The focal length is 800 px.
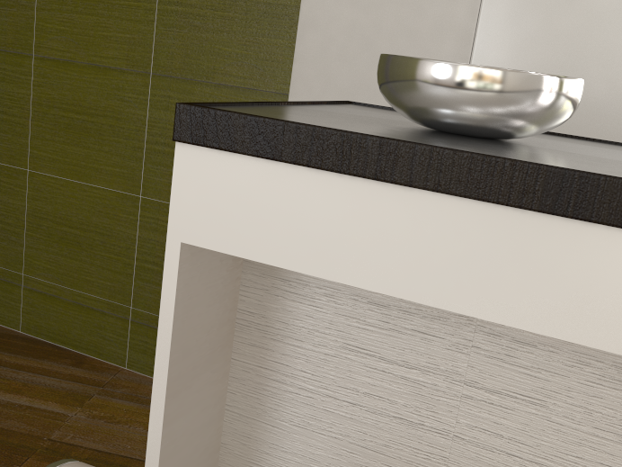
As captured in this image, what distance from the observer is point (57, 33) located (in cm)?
282

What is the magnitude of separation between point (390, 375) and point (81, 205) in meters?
1.93

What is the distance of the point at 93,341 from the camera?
297 centimetres

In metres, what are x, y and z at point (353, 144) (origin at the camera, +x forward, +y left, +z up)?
(1.01, -0.05, 0.11)

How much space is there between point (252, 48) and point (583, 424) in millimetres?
1715

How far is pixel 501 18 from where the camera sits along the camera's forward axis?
2.22 metres

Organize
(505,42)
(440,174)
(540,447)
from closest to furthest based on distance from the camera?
(440,174)
(540,447)
(505,42)

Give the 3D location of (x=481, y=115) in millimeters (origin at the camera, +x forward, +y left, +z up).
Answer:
(1145, -239, 165)

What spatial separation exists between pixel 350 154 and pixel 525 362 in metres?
0.42

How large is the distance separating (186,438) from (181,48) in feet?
5.44

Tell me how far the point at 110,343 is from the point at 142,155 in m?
0.73

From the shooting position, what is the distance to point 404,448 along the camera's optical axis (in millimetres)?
1270

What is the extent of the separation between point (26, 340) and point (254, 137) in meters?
2.31

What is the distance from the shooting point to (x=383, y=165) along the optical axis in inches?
39.2

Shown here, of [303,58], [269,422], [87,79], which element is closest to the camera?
[269,422]

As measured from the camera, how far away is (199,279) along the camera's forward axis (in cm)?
121

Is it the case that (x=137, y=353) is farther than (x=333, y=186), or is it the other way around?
(x=137, y=353)

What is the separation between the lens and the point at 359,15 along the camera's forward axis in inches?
93.5

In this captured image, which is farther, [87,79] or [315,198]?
[87,79]

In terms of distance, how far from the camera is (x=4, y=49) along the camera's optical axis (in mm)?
2929

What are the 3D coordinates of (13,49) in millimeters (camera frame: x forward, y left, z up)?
(2912, 1103, 683)

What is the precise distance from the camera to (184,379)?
123 cm
